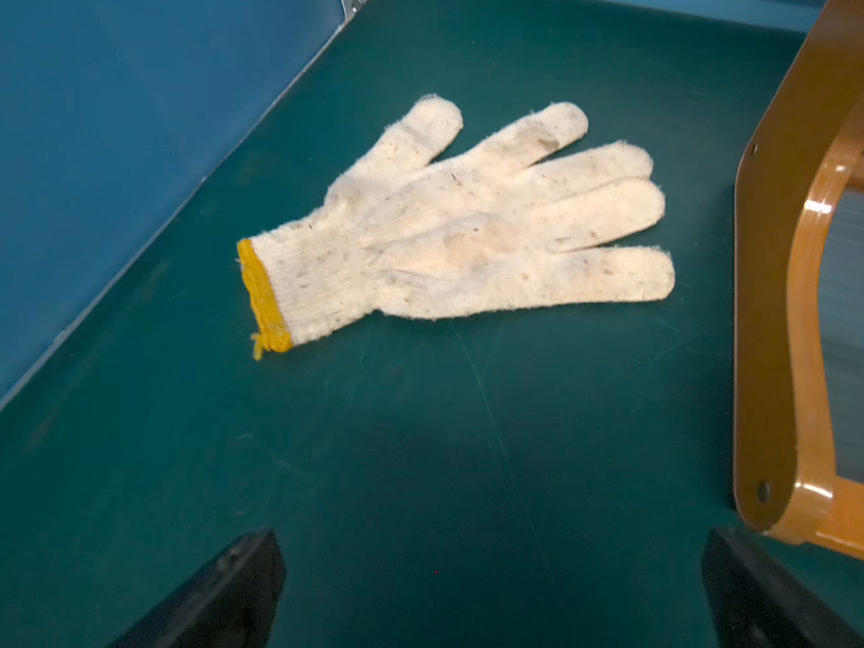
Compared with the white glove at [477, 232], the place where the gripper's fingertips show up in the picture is lower.
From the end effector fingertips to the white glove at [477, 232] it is 13.2 cm.
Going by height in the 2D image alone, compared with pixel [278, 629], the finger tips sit higher.
